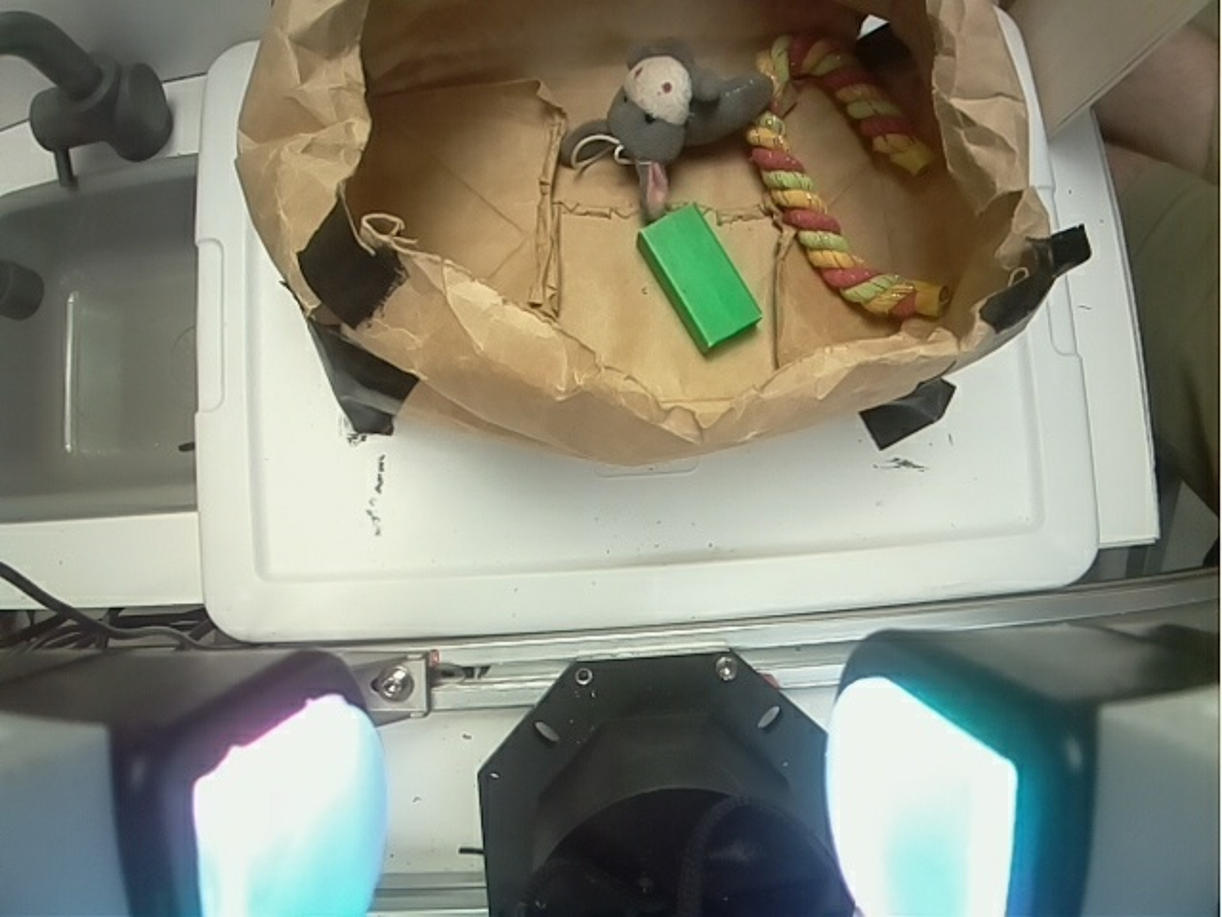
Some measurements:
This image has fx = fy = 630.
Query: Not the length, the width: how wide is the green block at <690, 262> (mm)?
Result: about 32 mm
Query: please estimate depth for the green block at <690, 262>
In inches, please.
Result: about 10.9 in
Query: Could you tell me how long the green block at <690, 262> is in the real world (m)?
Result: about 0.061 m
